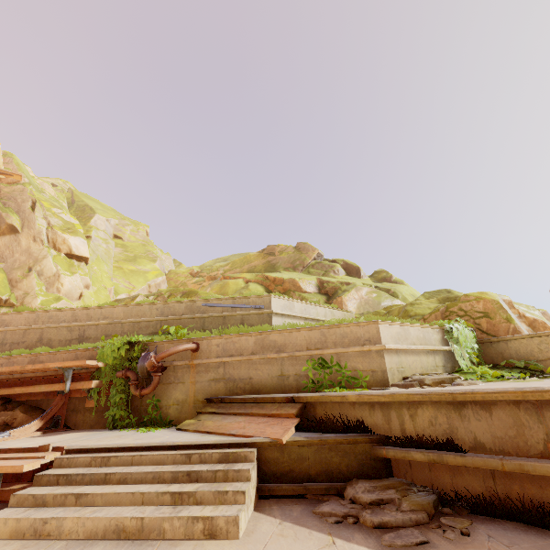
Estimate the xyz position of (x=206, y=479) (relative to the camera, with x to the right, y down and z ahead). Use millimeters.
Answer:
(-856, 2570, 3639)

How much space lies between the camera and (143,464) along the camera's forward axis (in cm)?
406

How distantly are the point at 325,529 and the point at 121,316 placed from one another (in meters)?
8.55

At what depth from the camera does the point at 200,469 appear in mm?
3693

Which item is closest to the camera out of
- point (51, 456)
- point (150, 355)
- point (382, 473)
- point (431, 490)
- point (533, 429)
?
point (533, 429)

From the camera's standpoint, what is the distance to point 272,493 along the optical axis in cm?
383

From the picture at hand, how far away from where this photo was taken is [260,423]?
15.7 feet

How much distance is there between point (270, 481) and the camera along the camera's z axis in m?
3.97

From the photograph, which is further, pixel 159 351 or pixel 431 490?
pixel 159 351

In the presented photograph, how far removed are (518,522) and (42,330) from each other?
1188 cm

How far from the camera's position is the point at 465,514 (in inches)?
125

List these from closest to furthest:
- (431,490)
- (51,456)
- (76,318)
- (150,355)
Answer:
(431,490) < (51,456) < (150,355) < (76,318)

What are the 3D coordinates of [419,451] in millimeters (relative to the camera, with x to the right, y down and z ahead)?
(1761, 2160, 3586)

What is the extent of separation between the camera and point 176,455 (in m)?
4.05

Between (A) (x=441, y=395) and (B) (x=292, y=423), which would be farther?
(B) (x=292, y=423)

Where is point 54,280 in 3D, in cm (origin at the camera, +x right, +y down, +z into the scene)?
(-1026, 30, 1352)

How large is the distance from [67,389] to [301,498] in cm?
605

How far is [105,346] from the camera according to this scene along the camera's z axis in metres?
8.07

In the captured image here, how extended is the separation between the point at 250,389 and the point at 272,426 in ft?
6.88

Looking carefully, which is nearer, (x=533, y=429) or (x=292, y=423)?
(x=533, y=429)

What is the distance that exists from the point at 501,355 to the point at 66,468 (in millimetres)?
9788

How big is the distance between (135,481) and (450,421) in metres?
4.02

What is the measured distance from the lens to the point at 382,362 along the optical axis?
6101mm
